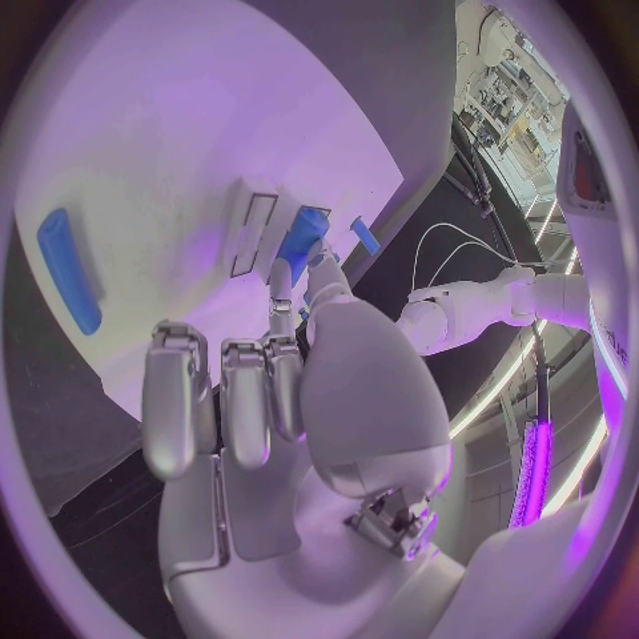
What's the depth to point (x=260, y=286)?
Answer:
18.9 cm
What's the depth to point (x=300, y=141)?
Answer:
8.9 cm
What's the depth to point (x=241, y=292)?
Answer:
16.8 cm
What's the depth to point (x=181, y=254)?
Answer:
8.7 cm
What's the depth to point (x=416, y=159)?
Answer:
22.6 cm
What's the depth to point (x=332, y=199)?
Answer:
16.0 cm
